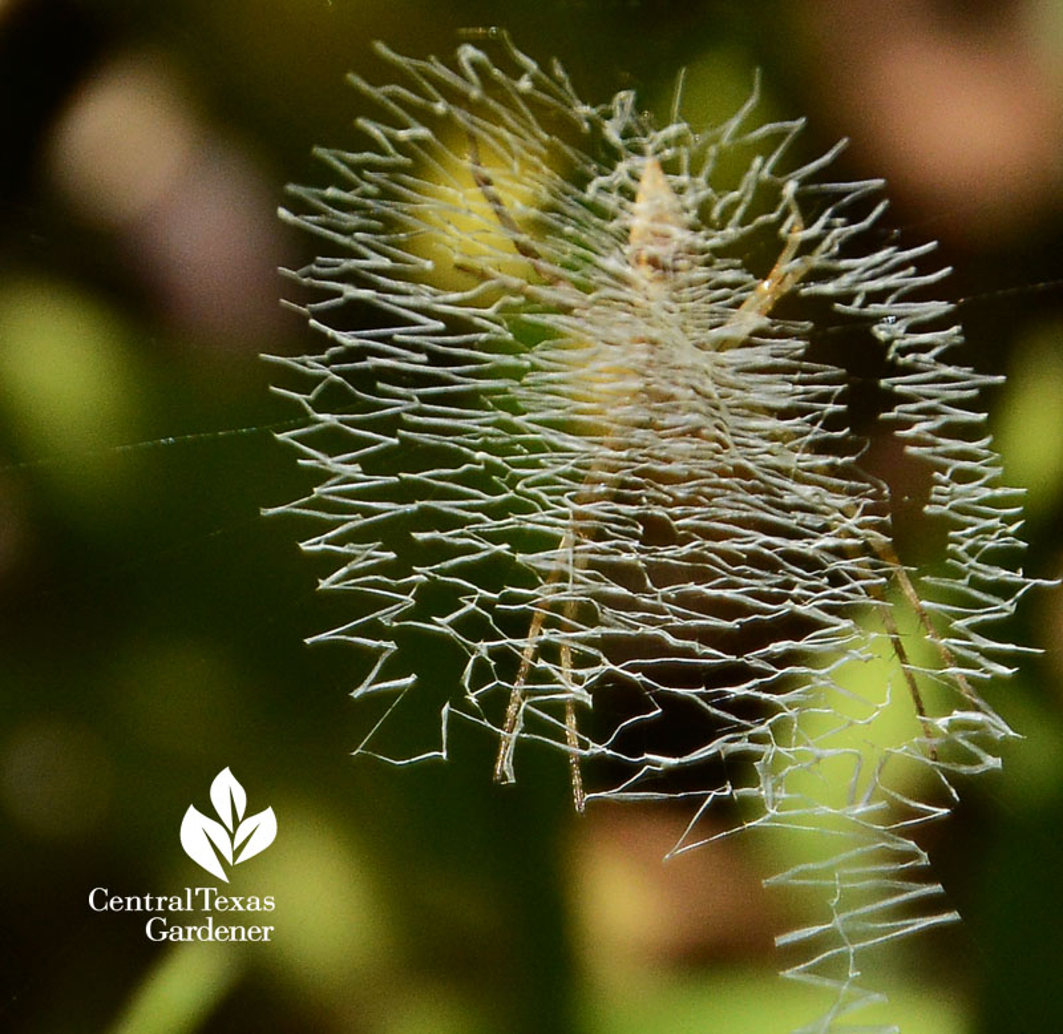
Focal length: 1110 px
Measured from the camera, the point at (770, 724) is 2.9 cm away.
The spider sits 2.9 cm from the camera.
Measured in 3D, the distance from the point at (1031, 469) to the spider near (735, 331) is 0.9 cm.
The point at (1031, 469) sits 2.9 cm from the camera.
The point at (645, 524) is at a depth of 2.9 cm.
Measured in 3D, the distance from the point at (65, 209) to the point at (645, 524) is 1.7 cm.
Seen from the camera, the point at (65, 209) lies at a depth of 2.9 cm.
